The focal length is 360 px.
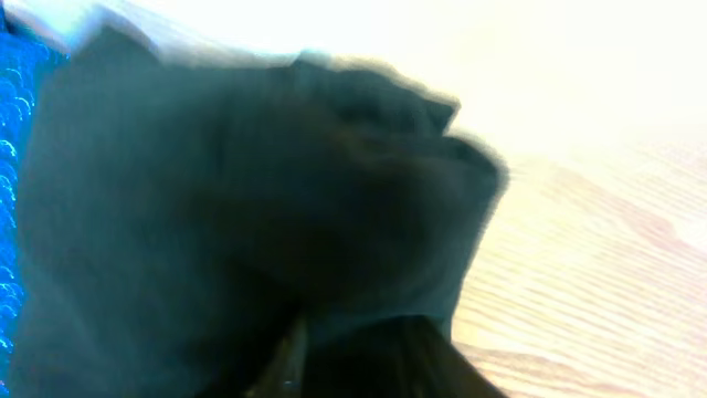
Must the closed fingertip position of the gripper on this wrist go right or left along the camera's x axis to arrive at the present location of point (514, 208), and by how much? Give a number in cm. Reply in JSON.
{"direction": "right", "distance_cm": 8.5}

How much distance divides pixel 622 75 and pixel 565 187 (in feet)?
0.241

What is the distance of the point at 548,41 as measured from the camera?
0.630 ft

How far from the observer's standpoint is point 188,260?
0.124 meters

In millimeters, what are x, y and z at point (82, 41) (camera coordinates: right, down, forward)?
(-113, -66, 150)

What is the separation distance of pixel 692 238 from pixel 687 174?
0.119 ft

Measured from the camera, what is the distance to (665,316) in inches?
7.71

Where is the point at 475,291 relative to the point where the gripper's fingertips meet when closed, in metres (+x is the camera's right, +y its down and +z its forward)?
(0.063, 0.012, 0.085)

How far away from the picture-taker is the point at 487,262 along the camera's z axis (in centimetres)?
18.1

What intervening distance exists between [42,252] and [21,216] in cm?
1.8

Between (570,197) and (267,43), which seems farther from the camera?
(570,197)

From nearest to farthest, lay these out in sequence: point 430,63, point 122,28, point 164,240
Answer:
point 164,240 < point 122,28 < point 430,63

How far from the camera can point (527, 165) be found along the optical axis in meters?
0.187

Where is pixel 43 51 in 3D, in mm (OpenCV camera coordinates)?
(-126, -60, 146)

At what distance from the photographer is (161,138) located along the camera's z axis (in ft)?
0.462

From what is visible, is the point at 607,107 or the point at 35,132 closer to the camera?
the point at 35,132

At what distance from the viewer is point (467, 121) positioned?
0.183 meters

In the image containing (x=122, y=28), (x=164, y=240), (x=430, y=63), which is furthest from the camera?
(x=430, y=63)

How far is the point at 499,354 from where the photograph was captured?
180 mm

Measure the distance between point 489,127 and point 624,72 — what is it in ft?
0.293

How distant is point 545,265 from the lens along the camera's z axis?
18.6 centimetres

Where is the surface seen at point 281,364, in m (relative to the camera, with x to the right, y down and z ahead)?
(-0.014, 0.034, 0.074)

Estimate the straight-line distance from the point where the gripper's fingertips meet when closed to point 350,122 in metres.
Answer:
0.093

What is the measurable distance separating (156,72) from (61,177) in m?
0.056

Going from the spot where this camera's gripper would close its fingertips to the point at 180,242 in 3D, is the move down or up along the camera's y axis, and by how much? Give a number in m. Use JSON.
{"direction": "up", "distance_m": 0.019}

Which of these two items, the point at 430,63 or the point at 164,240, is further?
the point at 430,63
